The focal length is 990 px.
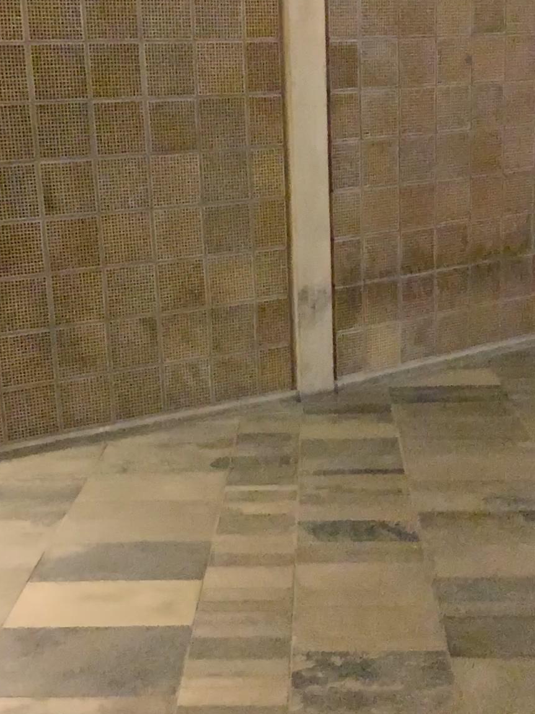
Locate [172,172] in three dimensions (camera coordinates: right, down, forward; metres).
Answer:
(-0.45, -0.86, 4.58)

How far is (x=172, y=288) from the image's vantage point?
15.5ft

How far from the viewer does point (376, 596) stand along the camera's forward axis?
3228 mm

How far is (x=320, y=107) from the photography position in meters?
4.81

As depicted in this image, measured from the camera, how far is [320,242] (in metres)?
4.95

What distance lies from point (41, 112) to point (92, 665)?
2.42 meters

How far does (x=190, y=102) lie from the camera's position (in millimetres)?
4534

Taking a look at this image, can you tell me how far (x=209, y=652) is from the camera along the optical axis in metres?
2.97

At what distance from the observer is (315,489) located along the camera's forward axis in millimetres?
4068

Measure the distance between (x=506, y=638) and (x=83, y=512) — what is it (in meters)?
1.74

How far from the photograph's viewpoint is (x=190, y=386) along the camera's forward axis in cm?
492

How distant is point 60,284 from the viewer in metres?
4.48

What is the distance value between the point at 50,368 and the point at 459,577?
2175 millimetres

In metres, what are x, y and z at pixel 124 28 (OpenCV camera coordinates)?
(-0.64, -1.47, 4.32)

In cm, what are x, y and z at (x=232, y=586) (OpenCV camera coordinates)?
(-12, 76, 333)
